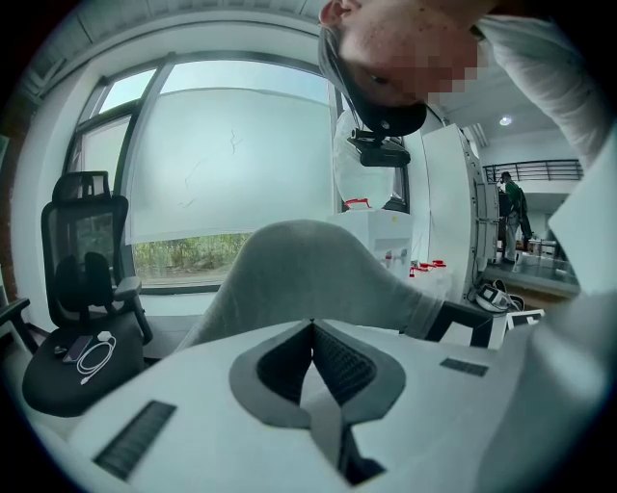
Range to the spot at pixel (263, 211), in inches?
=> about 38 in
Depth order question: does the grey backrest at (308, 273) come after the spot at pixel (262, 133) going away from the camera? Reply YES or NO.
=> NO
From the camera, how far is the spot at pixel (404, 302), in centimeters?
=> about 29 cm
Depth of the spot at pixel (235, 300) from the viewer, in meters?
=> about 0.22 m
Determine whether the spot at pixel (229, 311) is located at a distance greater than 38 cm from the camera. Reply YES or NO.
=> NO
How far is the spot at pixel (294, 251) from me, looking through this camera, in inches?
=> about 12 in
